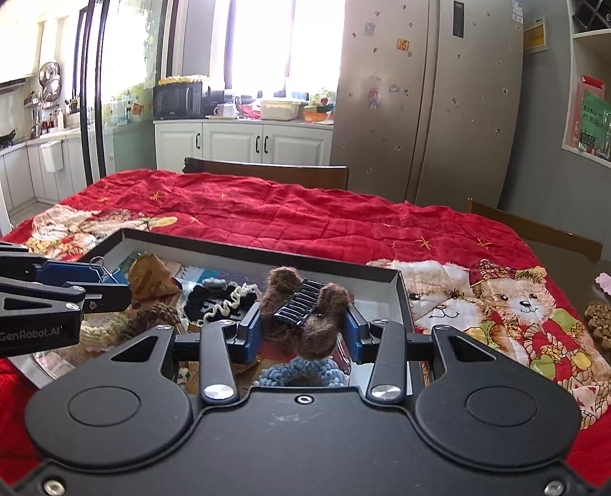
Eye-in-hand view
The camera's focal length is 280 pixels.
Tell which is farther away: point (x=472, y=314) or point (x=193, y=80). point (x=193, y=80)
Find the depth of point (x=201, y=43). Give it in metres. 1.83
Point (x=126, y=156) — depth? Give it in metres. 1.82
